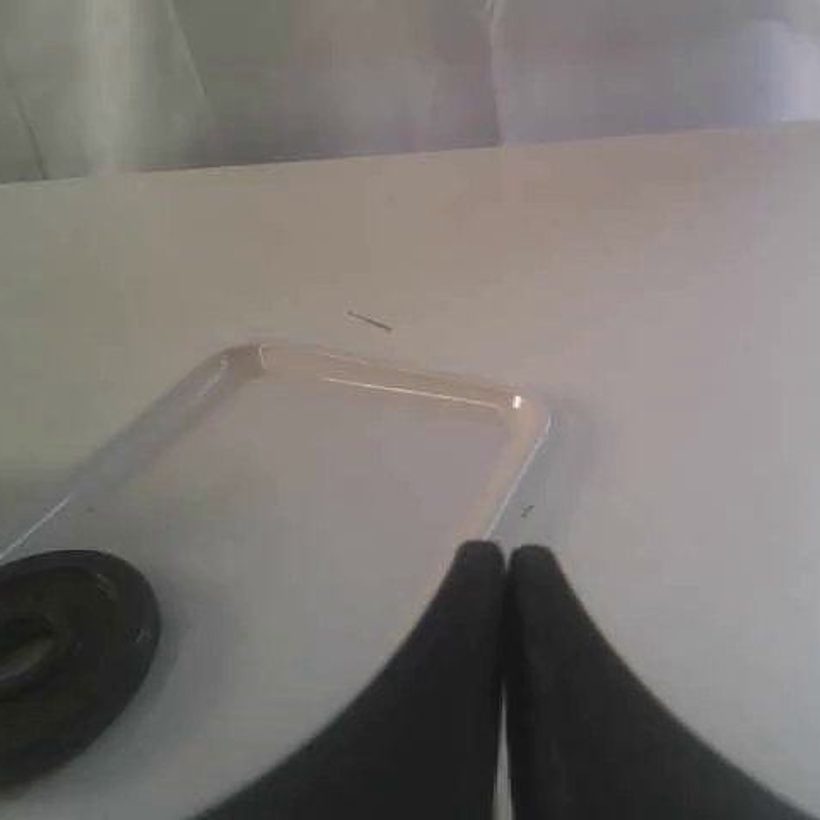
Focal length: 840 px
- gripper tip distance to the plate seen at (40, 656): 266 mm.
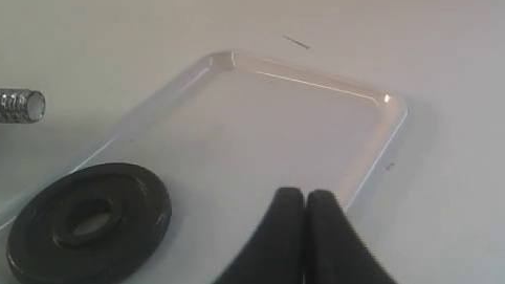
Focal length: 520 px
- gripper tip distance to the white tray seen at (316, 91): 302 mm.
